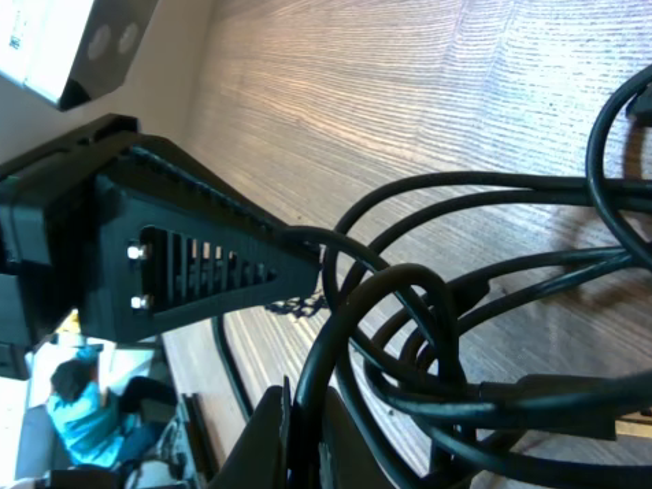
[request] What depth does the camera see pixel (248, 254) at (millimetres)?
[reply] 151
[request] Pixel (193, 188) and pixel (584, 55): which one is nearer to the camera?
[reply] pixel (193, 188)
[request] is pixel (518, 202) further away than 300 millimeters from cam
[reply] no
